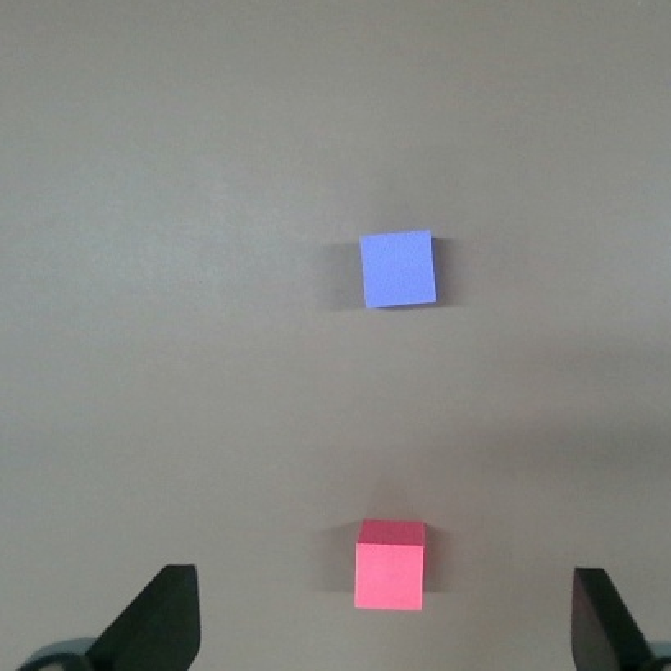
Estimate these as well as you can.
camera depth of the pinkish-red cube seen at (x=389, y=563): 56.8 centimeters
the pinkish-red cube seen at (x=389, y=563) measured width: 6.3 centimeters
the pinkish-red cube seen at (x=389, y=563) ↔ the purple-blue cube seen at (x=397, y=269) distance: 26.0 centimeters
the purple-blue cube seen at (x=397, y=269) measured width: 6.7 centimeters
